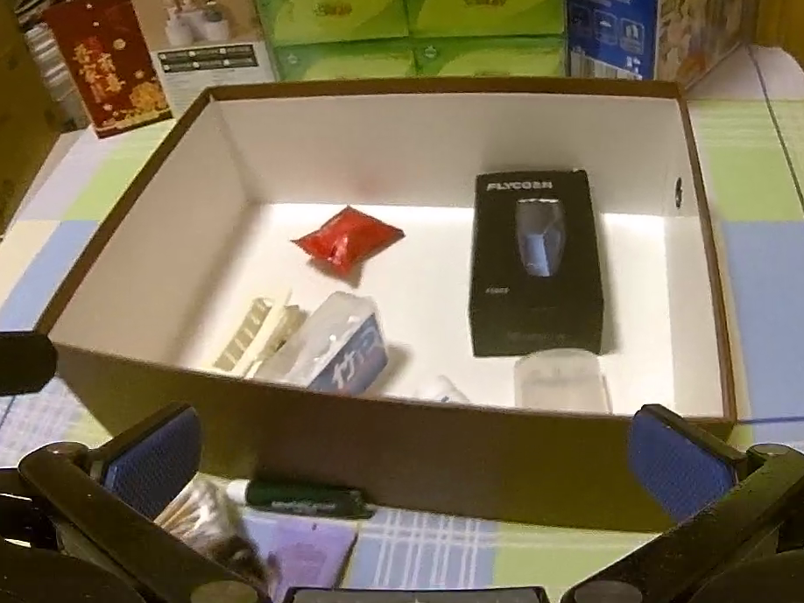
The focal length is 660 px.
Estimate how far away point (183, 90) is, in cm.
61.6
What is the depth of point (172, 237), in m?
0.43
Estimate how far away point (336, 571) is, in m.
0.31
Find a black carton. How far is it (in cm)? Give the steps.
Position in the image: (536, 260)
Edges: (472, 264), (599, 262)
Size in the image = sqrt((599 - 472)^2 + (264 - 262)^2) = 127 px
True size ≈ 7.7 cm
Depth = focal length * true size / size in the image = 660 * 7.7 / 127 = 40.0 cm
